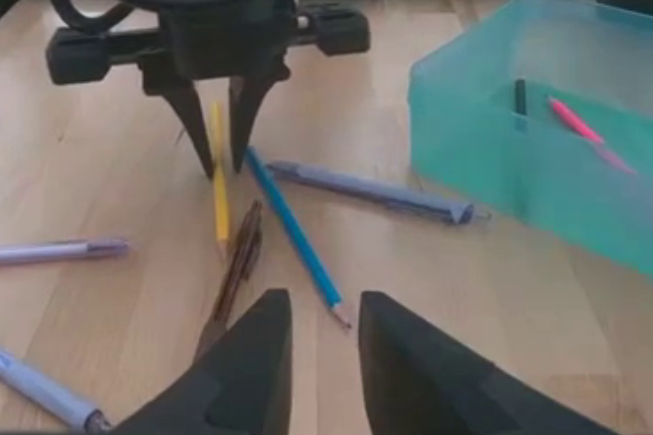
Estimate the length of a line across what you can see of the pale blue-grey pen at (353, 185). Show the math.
True size ≈ 14.0 cm
Edge pixels: (269, 164), (482, 219)
Size in pixels = √((482 − 269)² + (219 − 164)²) = 220 px
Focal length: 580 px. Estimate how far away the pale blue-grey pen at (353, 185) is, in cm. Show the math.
Depth = focal length × true size ÷ size in pixels = 580 × 14.0 ÷ 220 = 36.9 cm
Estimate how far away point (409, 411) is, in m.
0.082
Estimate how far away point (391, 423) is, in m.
0.088
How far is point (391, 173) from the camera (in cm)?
38.6
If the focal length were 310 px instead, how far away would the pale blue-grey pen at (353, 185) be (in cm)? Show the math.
Depth = focal length × true size ÷ size in pixels = 310 × 14.0 ÷ 220 = 19.7 cm
